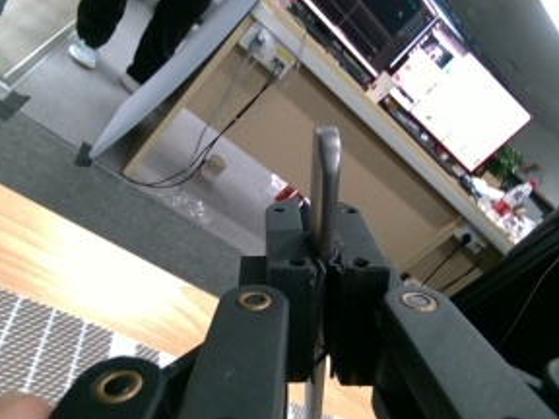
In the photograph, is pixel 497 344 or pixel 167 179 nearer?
pixel 497 344

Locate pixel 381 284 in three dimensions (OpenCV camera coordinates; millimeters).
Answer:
(19, 14, 81)

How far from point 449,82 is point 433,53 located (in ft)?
0.463

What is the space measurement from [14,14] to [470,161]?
2.028 metres

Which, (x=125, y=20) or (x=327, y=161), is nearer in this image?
(x=327, y=161)

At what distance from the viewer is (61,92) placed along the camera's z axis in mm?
1514

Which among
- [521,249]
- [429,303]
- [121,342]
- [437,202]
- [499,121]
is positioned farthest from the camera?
[499,121]

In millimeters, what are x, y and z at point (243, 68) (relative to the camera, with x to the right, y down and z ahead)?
(-109, -425, 1274)

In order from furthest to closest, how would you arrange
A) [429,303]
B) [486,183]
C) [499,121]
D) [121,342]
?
[486,183] → [499,121] → [121,342] → [429,303]

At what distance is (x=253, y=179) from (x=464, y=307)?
4.061 ft

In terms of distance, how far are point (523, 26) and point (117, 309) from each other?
4.819m

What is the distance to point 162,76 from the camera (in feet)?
4.867

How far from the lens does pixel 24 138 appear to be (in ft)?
3.955

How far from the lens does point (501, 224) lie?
177.2 cm

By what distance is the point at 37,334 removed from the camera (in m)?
0.150

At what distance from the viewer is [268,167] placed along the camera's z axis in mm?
1498

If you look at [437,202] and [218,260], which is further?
[437,202]

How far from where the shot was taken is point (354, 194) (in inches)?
63.46

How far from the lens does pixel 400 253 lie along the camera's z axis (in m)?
1.830

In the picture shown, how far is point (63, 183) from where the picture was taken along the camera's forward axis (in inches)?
47.07

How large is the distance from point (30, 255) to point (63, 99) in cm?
154.2

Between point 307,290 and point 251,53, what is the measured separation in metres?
1.258

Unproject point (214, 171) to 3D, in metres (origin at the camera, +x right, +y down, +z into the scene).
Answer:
(-0.288, -0.167, 1.863)
